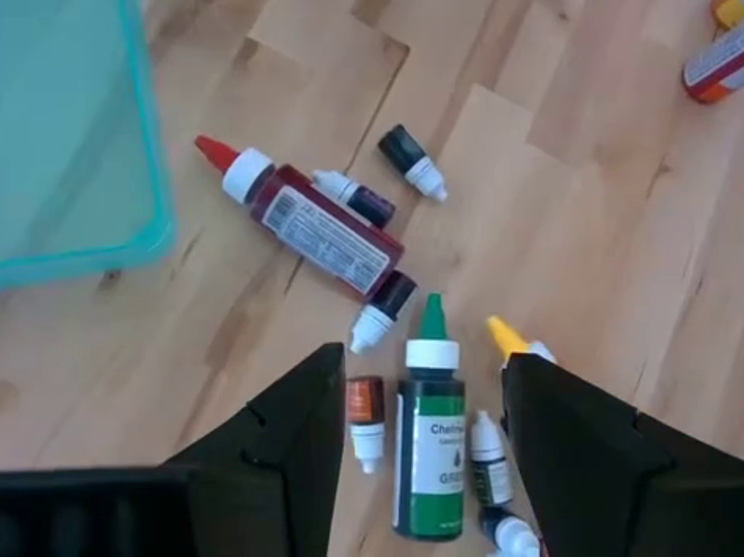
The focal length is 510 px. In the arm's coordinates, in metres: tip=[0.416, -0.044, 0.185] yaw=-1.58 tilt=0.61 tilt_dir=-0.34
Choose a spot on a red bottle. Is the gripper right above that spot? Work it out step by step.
Red bottle: pixel (357, 253)
Going straight down, the gripper lands at: (334, 386)
Gap right in the image ≈ 0.005 m
Gap up in the image ≈ 0.063 m
Image right, in the arm's axes = (cos(yaw), sin(yaw)) = (cos(-1.58), sin(-1.58)) = (-0.009, -1.000)
Image up, in the arm's axes = (-sin(yaw), cos(yaw)) = (1.000, -0.009)
Move = gap right × image right + gap up × image up = 0.005 × (-0.009, -1.000) + 0.063 × (1.000, -0.009) = (0.063, -0.006) m
Goal = tip + move = (0.416, -0.044) + (0.063, -0.006) = (0.479, -0.050) m
Distance to move = √(0.063² + (-0.006)²) = 0.063 m
Lined up (within 0.02 m)? 0.063 ≥ 0.02, so no
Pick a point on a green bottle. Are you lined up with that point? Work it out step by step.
Green bottle: pixel (430, 460)
Going straight down, the gripper lands at: (334, 386)
Gap right in the image ≈ 0.043 m
Gap up in the image ≈ -0.036 m
Image right, in the arm's axes = (cos(yaw), sin(yaw)) = (cos(-1.58), sin(-1.58)) = (-0.009, -1.000)
Image up, in the arm's axes = (-sin(yaw), cos(yaw)) = (1.000, -0.009)
Move = gap right × image right + gap up × image up = 0.043 × (-0.009, -1.000) + (-0.036) × (1.000, -0.009) = (-0.036, -0.043) m
Goal = tip + move = (0.416, -0.044) + (-0.036, -0.043) = (0.380, -0.087) m
Distance to move = √((-0.036)² + (-0.043)²) = 0.056 m
Lined up (within 0.02 m)? 0.056 ≥ 0.02, so no
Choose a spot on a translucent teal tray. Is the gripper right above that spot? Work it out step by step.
Translucent teal tray: pixel (25, 193)
Going straight down, the gripper lands at: (334, 386)
Gap right in the image ≈ -0.162 m
Gap up in the image ≈ 0.097 m
Image right, in the arm's axes = (cos(yaw), sin(yaw)) = (cos(-1.58), sin(-1.58)) = (-0.009, -1.000)
Image up, in the arm's axes = (-sin(yaw), cos(yaw)) = (1.000, -0.009)
Move = gap right × image right + gap up × image up = -0.162 × (-0.009, -1.000) + 0.097 × (1.000, -0.009) = (0.098, 0.161) m
Goal = tip + move = (0.416, -0.044) + (0.098, 0.161) = (0.514, 0.117) m
Distance to move = √(0.098² + 0.161²) = 0.188 m
Lined up (within 0.02 m)? 0.188 ≥ 0.02, so no
